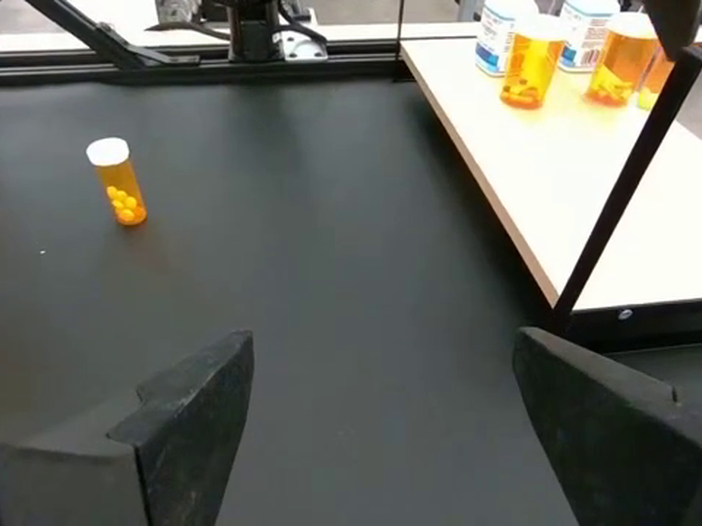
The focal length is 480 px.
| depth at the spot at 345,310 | 30.7 centimeters |
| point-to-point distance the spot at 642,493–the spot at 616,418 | 1.0 centimeters |
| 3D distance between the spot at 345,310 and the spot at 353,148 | 19.7 centimeters |
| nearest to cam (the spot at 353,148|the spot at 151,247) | The spot at 151,247 |
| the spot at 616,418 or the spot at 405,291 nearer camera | The spot at 616,418 |
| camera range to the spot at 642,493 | 6.9 centimeters |
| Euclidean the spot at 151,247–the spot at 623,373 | 32.4 centimeters |
